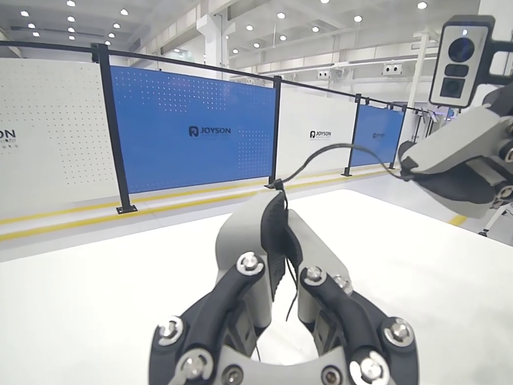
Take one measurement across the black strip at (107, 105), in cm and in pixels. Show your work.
Actual size ≈ 115.4 cm
Edge pixels: (97, 47), (127, 212)
Size in the image = sqrt((127 - 97)^2 + (212 - 47)^2) = 168 px
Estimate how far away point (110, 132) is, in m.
1.658
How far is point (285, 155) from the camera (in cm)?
285.7
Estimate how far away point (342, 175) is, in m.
3.651
